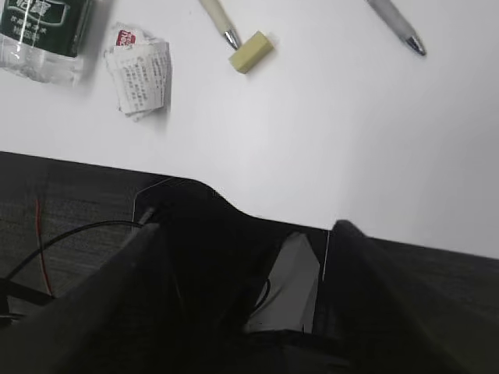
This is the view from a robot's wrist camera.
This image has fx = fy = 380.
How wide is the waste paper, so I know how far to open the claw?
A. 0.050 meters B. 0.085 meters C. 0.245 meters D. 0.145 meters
A.
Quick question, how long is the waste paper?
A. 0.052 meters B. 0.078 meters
B.
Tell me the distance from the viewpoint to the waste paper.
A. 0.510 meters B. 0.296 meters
B.
